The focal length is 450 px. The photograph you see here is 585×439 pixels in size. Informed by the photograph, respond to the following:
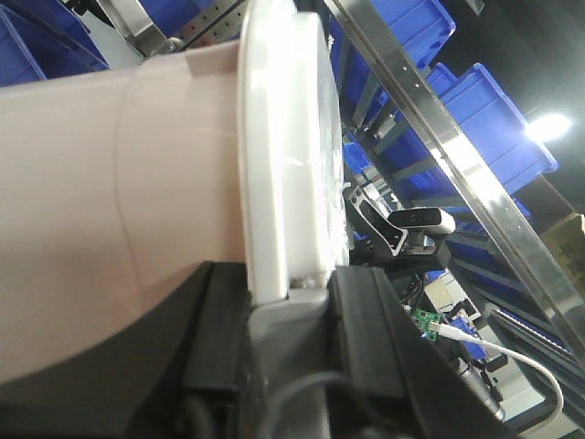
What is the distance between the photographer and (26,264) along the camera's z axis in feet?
0.379

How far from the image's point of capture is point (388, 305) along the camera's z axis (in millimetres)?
91

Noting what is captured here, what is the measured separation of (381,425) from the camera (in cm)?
6.9

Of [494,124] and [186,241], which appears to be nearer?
[186,241]

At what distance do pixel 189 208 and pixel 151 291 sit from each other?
0.077ft

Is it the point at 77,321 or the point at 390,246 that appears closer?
the point at 77,321

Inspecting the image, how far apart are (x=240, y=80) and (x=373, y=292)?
0.053m

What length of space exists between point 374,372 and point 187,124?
7.1 centimetres

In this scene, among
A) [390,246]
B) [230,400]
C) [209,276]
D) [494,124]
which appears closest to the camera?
[230,400]

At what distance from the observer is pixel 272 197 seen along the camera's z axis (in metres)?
0.094

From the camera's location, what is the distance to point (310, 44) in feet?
0.348

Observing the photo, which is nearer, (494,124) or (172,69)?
(172,69)

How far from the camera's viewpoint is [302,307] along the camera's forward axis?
0.095 metres

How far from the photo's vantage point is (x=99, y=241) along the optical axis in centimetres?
11.3

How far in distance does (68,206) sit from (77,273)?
1.7 cm

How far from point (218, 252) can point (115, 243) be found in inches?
1.02

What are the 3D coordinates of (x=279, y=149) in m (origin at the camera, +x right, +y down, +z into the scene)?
(-0.001, -0.011, 0.096)

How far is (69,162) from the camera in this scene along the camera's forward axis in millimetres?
116

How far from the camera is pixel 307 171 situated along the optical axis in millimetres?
99

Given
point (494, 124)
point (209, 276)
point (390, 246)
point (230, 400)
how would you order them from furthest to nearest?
point (494, 124)
point (390, 246)
point (209, 276)
point (230, 400)

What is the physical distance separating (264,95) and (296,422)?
74mm

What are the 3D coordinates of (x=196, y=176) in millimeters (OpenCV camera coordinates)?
(-21, -5, 111)

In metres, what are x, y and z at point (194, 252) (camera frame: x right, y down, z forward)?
(-0.021, 0.013, 0.111)
